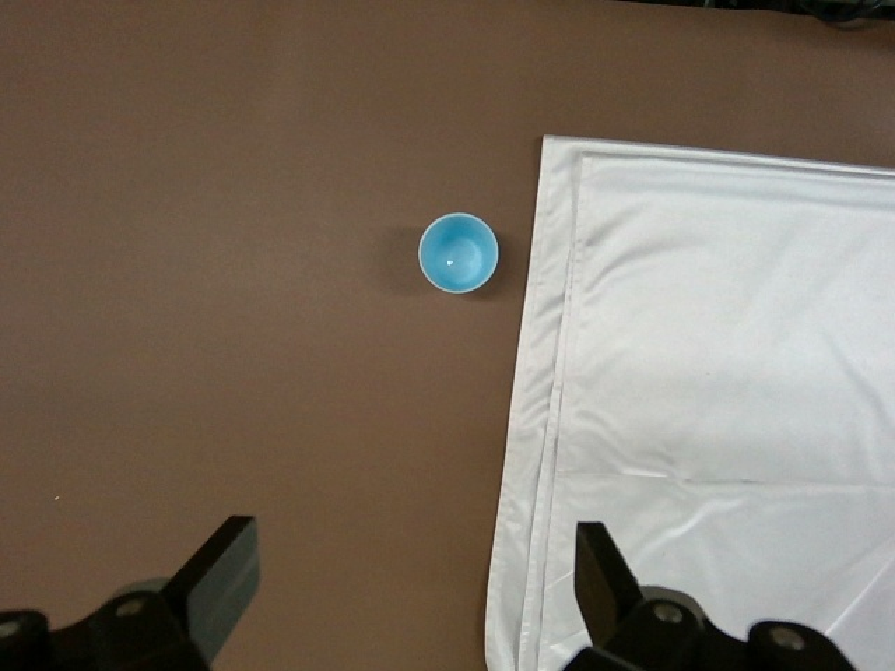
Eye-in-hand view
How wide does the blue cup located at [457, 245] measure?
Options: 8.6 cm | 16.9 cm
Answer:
8.6 cm
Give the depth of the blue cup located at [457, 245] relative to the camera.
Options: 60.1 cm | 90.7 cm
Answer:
60.1 cm
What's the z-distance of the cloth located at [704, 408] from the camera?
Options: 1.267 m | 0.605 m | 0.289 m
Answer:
0.605 m
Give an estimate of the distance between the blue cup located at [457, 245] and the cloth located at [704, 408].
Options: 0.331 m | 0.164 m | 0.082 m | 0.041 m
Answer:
0.331 m
